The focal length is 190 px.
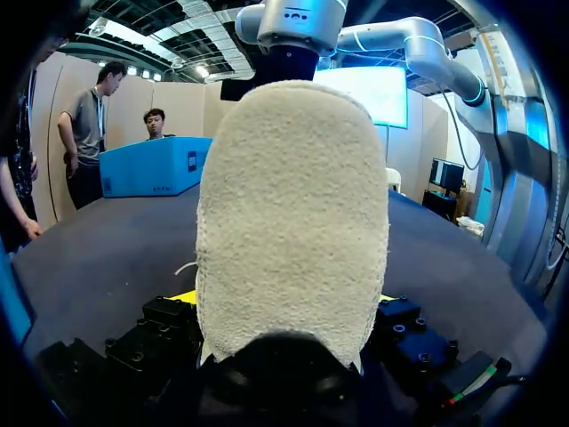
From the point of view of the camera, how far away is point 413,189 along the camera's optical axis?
2085mm

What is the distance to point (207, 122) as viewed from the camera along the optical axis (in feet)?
7.57

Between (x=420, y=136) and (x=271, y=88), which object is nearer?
(x=271, y=88)

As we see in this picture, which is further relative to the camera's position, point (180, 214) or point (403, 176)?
point (403, 176)

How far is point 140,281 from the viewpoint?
130mm

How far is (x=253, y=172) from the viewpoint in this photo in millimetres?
48

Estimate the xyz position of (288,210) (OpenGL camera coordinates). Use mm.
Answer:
(2, 2, -48)

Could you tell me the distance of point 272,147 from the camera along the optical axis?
47 mm

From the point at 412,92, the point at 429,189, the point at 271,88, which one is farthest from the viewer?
the point at 429,189

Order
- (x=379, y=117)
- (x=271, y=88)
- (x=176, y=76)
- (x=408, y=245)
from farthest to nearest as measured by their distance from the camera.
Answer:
(x=176, y=76) → (x=379, y=117) → (x=408, y=245) → (x=271, y=88)

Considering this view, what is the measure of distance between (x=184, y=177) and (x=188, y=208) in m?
0.16

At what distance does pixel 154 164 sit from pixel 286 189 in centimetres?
45.2

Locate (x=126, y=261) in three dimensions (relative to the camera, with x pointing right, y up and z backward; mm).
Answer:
(-173, -49, -151)

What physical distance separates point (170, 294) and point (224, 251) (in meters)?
0.12

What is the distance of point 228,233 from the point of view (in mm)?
50

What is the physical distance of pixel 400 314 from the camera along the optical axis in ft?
0.21

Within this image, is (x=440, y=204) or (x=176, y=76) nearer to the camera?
(x=440, y=204)

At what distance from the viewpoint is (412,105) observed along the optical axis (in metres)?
1.67

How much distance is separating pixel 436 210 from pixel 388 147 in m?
1.00

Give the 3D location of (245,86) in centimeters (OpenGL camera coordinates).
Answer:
(-4.2, 14.9, -17.3)

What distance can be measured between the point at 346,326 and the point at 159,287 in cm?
15.2

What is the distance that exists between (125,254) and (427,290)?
0.33 meters

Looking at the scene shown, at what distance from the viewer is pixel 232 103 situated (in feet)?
7.06
